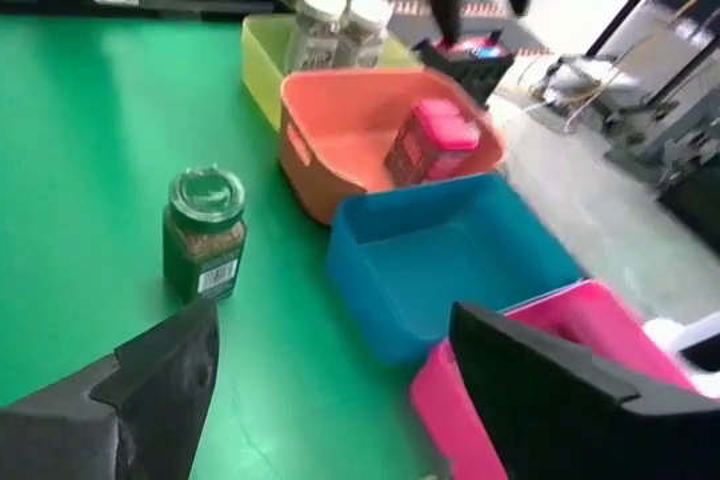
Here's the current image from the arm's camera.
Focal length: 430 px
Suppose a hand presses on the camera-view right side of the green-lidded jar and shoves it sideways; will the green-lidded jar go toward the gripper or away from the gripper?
Away from the gripper
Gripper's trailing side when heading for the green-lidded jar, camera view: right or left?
Right
